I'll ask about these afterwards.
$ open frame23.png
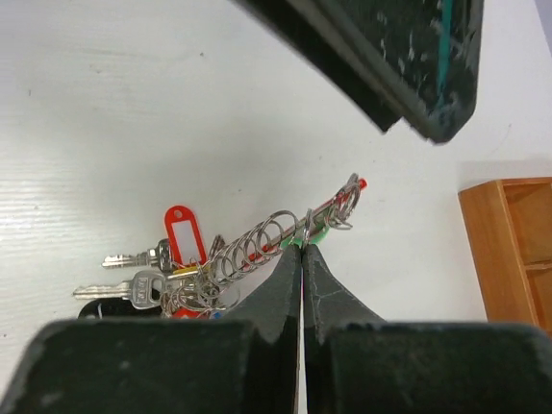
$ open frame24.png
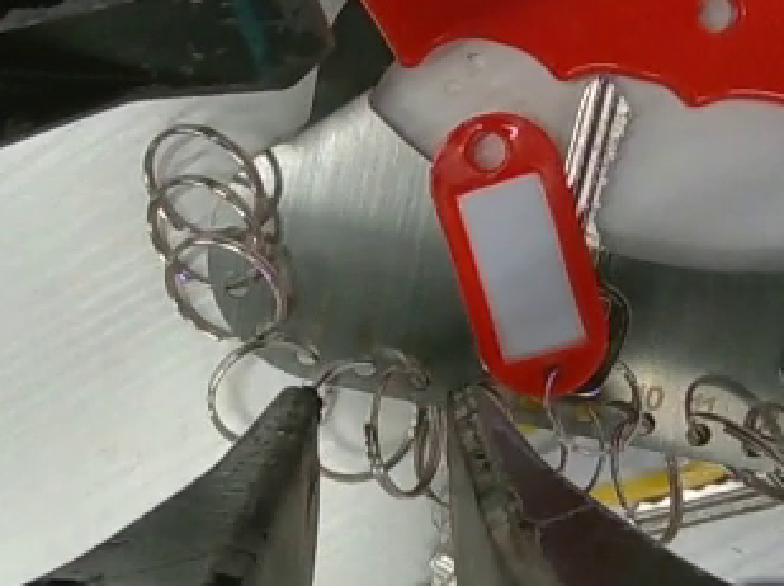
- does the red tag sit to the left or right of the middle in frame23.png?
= left
